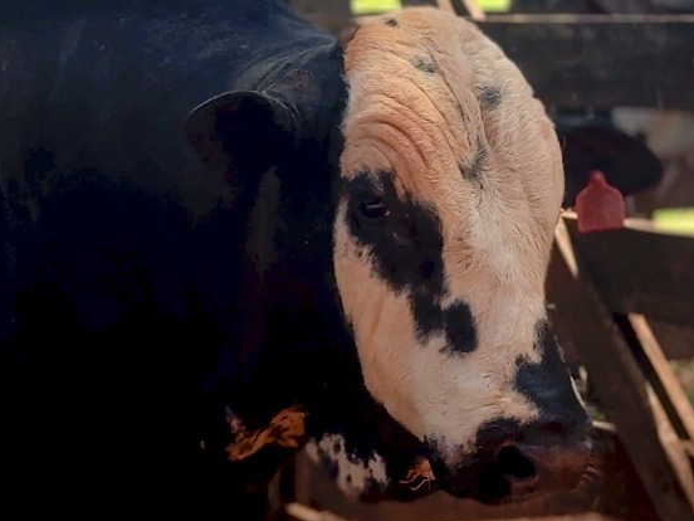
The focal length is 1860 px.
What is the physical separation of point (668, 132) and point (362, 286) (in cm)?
433

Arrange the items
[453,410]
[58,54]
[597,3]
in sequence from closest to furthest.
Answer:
[453,410] → [58,54] → [597,3]

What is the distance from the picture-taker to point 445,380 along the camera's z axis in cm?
249

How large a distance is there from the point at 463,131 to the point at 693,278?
146 cm

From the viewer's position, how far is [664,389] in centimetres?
389

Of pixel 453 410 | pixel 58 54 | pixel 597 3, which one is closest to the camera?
pixel 453 410

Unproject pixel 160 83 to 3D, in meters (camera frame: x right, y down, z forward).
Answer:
(-0.29, -0.27, 2.84)

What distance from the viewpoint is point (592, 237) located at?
4.06 m

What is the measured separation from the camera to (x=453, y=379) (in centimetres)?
248

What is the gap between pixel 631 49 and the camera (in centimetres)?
381

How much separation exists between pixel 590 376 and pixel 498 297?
4.83 ft

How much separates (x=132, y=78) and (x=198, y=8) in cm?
21

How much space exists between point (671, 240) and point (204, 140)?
162cm

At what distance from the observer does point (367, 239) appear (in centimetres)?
256

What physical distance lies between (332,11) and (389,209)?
2.44m

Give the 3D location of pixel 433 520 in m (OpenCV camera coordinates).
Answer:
(0.23, 0.71, 5.10)

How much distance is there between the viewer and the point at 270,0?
3.12 metres

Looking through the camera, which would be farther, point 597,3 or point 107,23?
point 597,3

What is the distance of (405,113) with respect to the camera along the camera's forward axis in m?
2.55

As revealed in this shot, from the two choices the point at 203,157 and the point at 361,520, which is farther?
the point at 361,520

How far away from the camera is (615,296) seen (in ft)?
13.1

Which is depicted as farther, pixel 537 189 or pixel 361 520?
pixel 361 520

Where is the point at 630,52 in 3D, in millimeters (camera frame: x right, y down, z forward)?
(571, -421, 3815)
